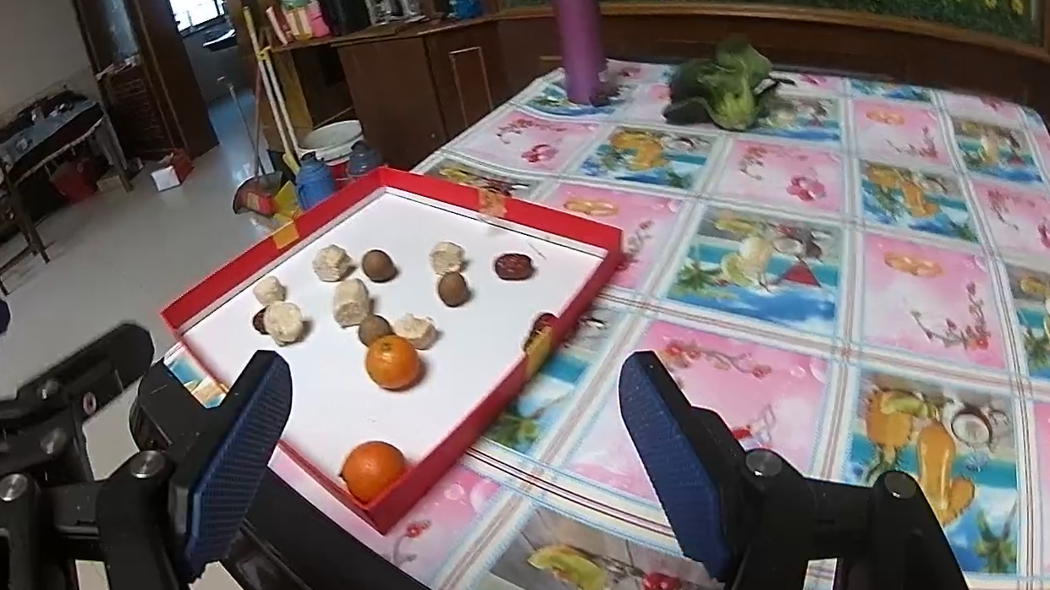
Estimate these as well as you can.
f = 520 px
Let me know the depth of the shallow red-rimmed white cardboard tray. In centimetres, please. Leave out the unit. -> 31.0
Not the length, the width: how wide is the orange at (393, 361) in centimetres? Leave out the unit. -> 3.2
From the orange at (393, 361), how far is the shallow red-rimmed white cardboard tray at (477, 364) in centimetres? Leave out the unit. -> 5.3
